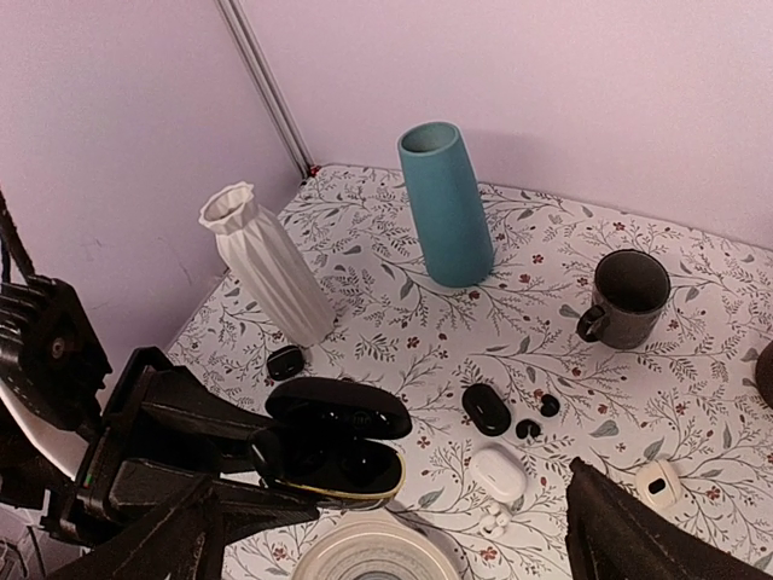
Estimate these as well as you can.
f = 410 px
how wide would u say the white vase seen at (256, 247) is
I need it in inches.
3.1

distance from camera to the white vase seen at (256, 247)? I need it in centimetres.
42.9

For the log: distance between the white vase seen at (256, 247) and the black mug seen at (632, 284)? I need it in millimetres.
438

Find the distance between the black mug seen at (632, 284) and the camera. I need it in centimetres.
43.6

